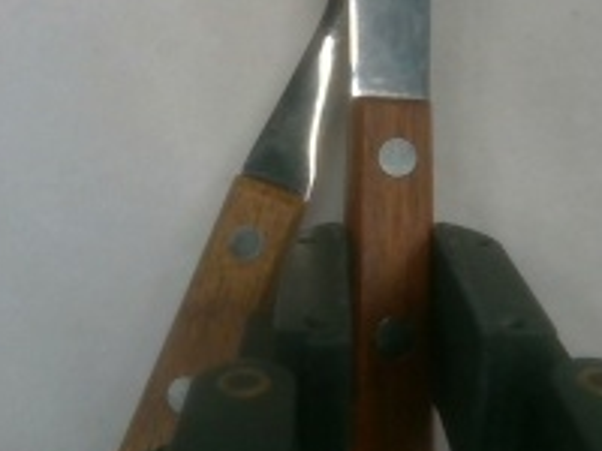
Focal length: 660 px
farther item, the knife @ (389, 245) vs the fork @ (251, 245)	The fork
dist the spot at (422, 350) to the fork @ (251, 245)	3.8 cm
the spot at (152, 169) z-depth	12.8 cm
